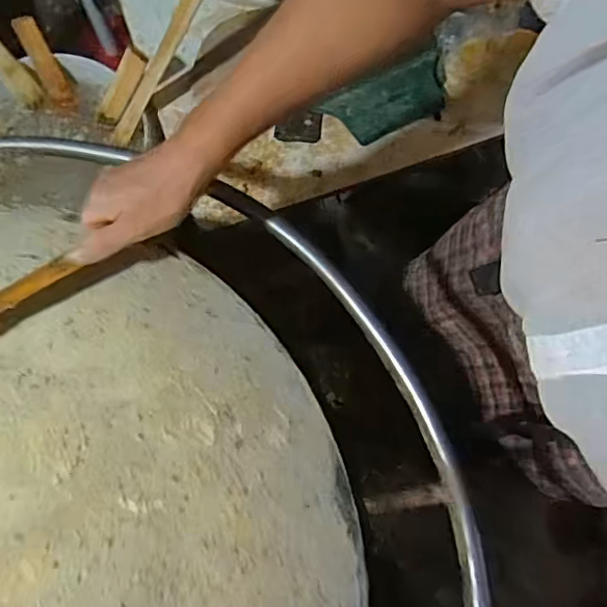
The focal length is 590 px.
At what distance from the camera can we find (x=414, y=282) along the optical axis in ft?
2.804

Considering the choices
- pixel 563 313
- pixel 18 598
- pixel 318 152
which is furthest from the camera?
pixel 318 152

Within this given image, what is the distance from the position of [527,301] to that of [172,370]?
0.285 metres

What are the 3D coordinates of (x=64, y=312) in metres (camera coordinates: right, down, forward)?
(-0.209, 0.007, 0.500)

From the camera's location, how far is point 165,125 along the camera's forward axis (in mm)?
783

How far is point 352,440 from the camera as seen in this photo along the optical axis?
131.0 cm

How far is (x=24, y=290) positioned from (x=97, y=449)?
0.141 m

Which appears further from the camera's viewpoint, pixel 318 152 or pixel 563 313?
pixel 318 152

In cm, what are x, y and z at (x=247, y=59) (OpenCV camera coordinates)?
(-3.8, -16.6, 38.8)

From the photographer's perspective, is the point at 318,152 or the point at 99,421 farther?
the point at 318,152

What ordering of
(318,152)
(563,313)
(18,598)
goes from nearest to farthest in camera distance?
(563,313)
(18,598)
(318,152)

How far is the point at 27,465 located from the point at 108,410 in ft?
0.247

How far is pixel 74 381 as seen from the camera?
0.484 m

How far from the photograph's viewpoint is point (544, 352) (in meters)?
0.347

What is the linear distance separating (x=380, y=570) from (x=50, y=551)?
2.979ft

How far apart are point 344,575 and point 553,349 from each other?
0.237m

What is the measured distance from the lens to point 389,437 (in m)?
1.315

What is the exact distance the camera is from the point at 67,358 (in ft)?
1.606

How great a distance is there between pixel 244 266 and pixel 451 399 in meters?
0.594

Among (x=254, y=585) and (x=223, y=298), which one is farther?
(x=223, y=298)

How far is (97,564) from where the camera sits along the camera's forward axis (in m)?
0.450

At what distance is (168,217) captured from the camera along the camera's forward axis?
43.8 cm

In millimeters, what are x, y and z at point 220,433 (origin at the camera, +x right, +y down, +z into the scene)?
(-68, 104, 477)
